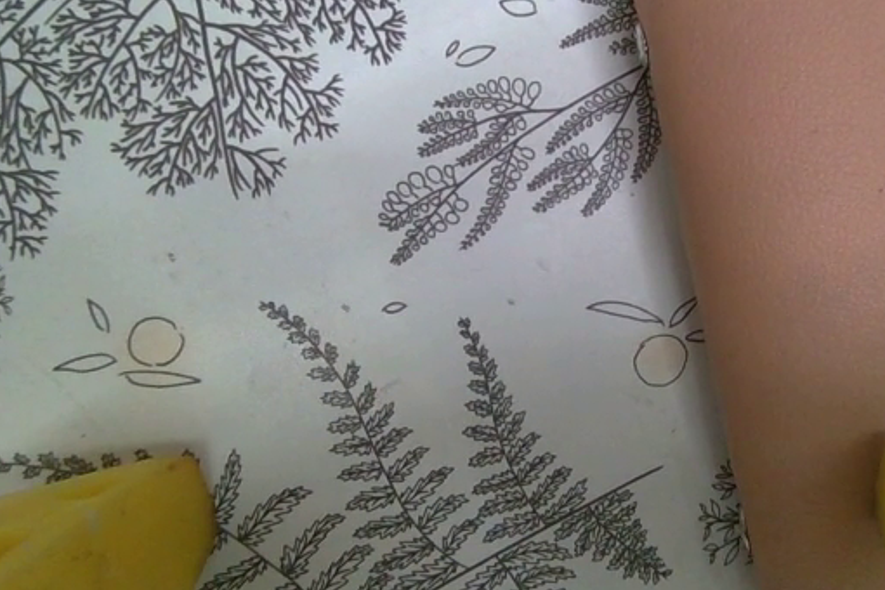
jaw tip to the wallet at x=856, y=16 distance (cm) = 7.6
